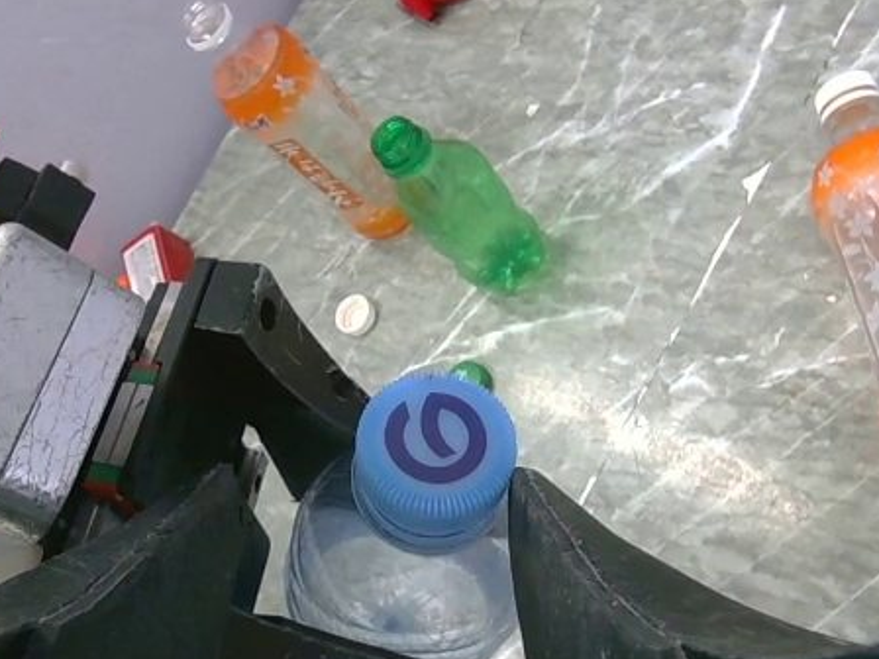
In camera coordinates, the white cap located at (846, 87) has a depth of 405 millimetres.
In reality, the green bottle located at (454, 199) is 55 millimetres wide.
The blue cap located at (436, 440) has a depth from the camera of 146 millimetres.
